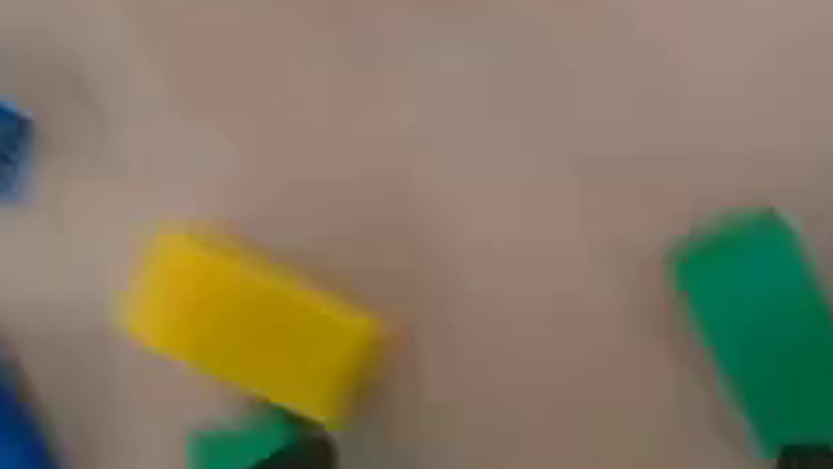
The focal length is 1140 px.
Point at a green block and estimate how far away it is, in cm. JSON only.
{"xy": [740, 267], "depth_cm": 15.8}
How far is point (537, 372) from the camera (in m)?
0.182
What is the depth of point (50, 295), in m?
0.194
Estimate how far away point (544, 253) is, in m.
0.181
